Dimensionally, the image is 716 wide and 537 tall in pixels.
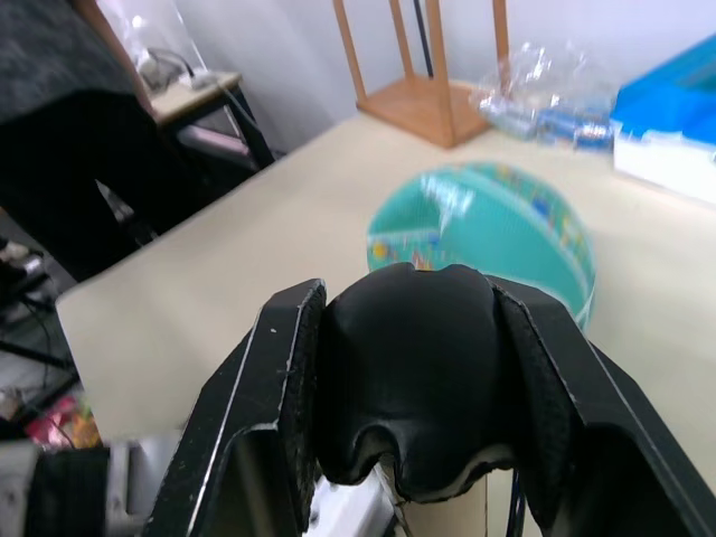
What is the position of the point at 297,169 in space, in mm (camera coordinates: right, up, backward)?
(-109, 170, -780)

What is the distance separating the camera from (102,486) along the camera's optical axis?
25.3cm

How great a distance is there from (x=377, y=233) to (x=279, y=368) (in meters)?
0.308

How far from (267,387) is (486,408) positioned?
32mm

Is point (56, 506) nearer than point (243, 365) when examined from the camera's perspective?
No

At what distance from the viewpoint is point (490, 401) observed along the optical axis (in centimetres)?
6.6

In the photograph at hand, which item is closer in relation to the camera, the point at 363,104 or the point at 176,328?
the point at 176,328

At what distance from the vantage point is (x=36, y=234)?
2.968 ft

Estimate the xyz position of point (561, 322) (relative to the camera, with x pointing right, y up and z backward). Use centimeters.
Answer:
(3.2, -0.9, -6.9)

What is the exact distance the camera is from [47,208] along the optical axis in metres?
0.876

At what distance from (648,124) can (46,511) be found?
23.20 inches

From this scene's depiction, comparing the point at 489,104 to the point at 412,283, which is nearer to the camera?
the point at 412,283

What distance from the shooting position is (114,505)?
25.0cm

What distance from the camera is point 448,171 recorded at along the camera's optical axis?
0.319 metres

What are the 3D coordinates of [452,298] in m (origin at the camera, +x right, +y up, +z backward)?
(0.017, -0.006, -0.079)

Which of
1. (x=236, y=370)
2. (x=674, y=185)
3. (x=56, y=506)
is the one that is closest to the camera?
(x=236, y=370)

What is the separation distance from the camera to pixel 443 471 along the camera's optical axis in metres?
0.061

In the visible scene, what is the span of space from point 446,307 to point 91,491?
273 mm

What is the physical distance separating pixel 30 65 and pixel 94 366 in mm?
634

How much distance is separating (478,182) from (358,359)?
0.251 m

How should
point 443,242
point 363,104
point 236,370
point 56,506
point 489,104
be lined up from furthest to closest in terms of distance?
point 363,104, point 489,104, point 443,242, point 56,506, point 236,370

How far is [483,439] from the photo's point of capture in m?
0.064

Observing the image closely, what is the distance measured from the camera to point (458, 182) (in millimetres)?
310
